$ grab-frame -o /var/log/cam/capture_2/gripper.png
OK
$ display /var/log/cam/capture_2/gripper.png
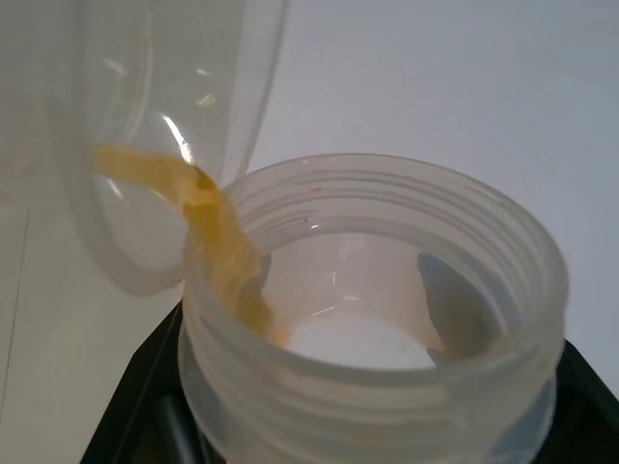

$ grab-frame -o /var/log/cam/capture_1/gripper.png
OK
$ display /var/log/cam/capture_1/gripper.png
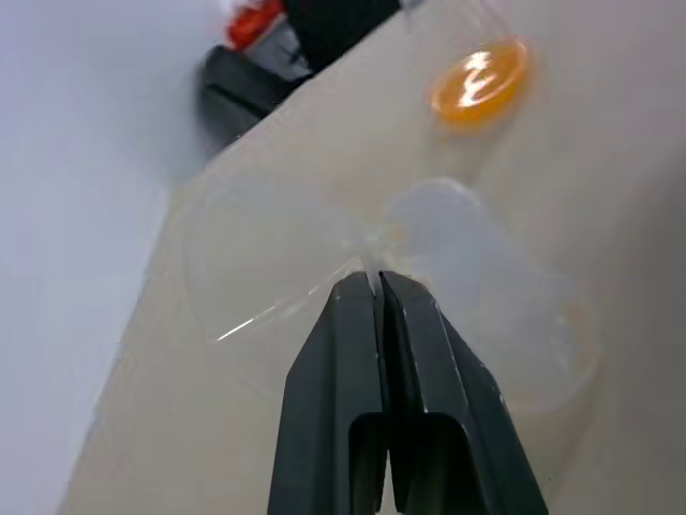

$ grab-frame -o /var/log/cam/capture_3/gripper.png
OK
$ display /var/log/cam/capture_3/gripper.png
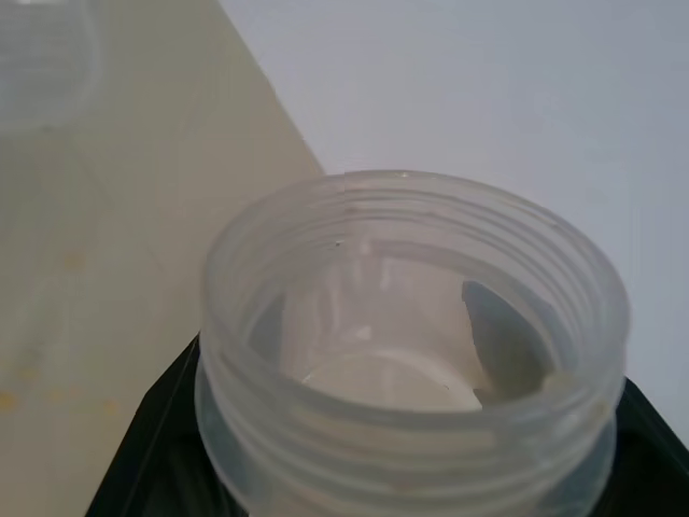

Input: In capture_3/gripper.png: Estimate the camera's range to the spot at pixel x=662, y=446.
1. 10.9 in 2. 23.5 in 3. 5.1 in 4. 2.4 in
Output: 4. 2.4 in
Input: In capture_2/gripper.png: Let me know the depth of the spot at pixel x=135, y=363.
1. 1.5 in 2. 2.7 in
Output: 2. 2.7 in
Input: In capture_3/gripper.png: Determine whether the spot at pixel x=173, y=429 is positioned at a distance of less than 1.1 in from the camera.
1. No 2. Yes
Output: 1. No
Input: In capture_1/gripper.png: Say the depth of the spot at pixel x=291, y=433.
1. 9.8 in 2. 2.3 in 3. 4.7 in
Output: 2. 2.3 in
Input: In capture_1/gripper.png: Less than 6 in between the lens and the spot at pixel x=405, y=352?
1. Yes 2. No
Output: 1. Yes
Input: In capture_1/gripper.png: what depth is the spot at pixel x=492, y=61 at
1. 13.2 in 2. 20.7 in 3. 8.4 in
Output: 1. 13.2 in
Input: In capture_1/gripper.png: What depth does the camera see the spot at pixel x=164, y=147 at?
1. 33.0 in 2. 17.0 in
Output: 1. 33.0 in
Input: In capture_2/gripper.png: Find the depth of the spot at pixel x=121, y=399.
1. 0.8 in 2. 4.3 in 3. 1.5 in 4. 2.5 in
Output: 4. 2.5 in
